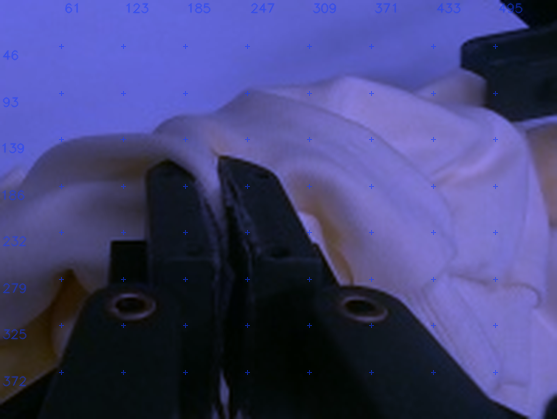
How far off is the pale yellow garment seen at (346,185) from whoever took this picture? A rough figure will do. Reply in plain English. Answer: Maybe 4 inches.
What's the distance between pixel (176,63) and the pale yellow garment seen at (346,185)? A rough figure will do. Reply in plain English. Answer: ~7 inches
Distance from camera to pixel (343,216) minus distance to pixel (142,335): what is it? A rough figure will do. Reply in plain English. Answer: I'd say 2 inches.
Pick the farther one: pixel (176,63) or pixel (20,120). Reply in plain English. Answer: That would be pixel (176,63).
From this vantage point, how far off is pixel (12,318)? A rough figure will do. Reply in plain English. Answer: About 4 inches.
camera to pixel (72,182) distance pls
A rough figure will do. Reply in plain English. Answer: Maybe 4 inches.
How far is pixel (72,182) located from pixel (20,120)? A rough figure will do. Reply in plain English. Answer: approx 5 inches
